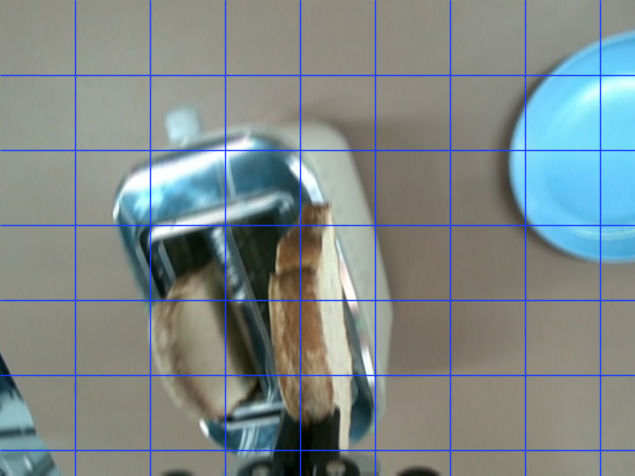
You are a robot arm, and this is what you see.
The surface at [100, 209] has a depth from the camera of 535 millimeters.
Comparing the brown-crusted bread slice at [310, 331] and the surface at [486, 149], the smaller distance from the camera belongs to the brown-crusted bread slice at [310, 331].
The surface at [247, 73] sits 466 millimeters from the camera.
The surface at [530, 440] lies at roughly 518 millimeters from the camera.
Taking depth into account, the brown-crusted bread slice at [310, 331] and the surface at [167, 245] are 210 millimeters apart.
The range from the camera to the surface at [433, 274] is 485 millimeters.
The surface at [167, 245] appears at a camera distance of 330 millimeters.
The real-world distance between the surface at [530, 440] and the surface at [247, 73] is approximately 510 millimeters.
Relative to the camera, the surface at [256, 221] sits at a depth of 331 millimeters.
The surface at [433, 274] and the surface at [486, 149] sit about 137 millimeters from each other.
